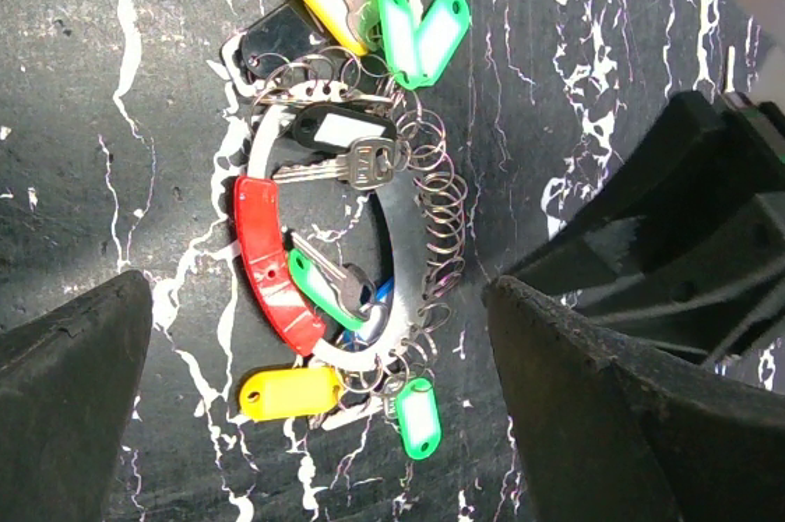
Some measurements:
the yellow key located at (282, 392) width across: 0.9 inches.
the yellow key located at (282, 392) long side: 1.9 inches.
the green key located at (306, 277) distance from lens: 10.0 inches.
